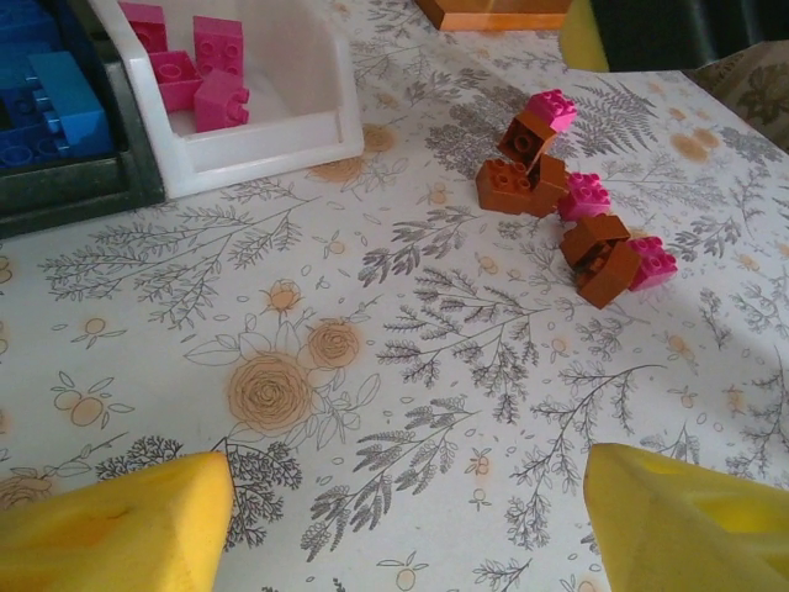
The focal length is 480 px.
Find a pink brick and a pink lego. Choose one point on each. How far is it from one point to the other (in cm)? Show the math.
Pink brick: at (220, 98), depth ~ 28.7 cm
Pink lego: at (217, 36), depth ~ 31.7 cm
Difference across the image ~ 5.5 cm
Depth difference = 31.7 - 28.7 = 3.0 cm
Total distance = sqrt(difference across the image**2 + depth difference**2) = sqrt(5.5**2 + 3.0**2) = 6.3 cm
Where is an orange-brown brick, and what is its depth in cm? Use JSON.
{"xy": [530, 136], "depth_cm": 36.6}
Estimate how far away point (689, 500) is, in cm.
6.9
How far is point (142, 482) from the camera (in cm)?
7.8
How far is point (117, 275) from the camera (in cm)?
24.5
